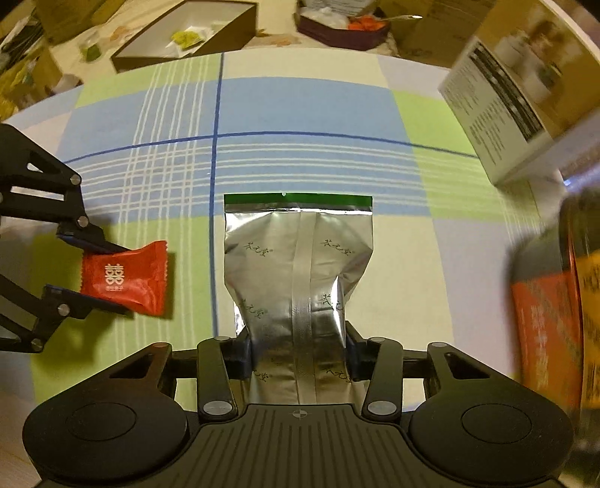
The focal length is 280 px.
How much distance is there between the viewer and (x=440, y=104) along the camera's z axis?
244mm

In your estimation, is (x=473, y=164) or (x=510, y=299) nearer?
(x=510, y=299)

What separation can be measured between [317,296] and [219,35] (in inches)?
25.96

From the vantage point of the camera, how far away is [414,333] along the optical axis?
0.590 feet

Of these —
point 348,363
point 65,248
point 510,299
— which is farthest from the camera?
point 510,299

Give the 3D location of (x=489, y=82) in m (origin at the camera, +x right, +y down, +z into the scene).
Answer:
(0.177, -0.168, 0.179)

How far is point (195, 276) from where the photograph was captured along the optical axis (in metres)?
0.169

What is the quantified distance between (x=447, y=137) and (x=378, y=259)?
0.158 metres

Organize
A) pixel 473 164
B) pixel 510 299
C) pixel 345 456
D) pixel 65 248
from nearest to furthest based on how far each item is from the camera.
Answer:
pixel 345 456, pixel 65 248, pixel 510 299, pixel 473 164

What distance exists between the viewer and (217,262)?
17.3cm

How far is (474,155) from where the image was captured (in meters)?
0.233

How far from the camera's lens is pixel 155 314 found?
0.156 metres

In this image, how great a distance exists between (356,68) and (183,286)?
10.40 inches

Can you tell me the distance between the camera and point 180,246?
0.564ft

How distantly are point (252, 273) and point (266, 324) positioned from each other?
0.022 meters

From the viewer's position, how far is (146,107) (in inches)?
7.63

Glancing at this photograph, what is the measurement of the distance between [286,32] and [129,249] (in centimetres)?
82.0

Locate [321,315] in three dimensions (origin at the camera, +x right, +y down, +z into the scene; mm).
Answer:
(8, 21, 106)

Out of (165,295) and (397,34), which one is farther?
(397,34)

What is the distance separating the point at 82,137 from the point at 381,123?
27.2 cm

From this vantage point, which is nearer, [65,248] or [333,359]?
[333,359]

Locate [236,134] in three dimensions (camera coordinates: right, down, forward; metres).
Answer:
(-0.050, -0.098, 0.198)

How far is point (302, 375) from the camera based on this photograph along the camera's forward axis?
0.103 metres
